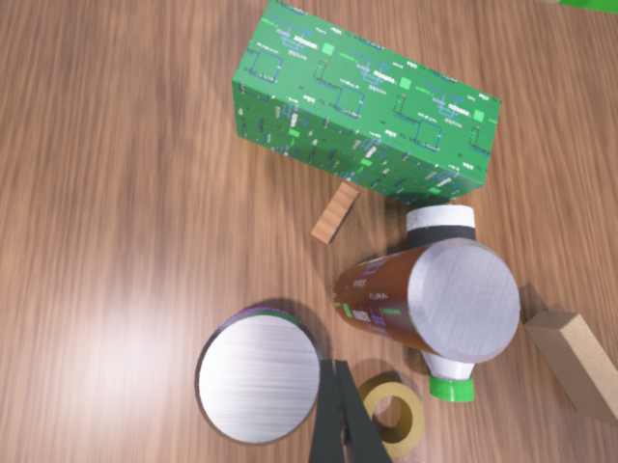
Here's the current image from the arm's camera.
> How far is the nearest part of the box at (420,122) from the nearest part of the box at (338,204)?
around 0.010 m
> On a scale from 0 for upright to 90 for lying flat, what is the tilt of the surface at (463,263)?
around 90 degrees
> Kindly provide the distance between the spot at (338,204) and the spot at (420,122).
around 0.084 m
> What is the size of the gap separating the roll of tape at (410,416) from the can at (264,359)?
around 0.035 m
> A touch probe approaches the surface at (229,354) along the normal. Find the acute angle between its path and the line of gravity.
around 0 degrees
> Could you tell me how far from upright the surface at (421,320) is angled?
around 45 degrees
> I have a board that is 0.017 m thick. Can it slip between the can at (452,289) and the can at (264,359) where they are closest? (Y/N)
Y
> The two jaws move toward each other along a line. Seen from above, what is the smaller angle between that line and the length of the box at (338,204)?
around 60 degrees
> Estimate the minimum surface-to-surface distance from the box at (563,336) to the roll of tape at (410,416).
around 0.126 m
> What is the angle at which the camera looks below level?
around 75 degrees
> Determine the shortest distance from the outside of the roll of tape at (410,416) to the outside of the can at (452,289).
around 0.037 m
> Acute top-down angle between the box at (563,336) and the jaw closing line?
around 58 degrees
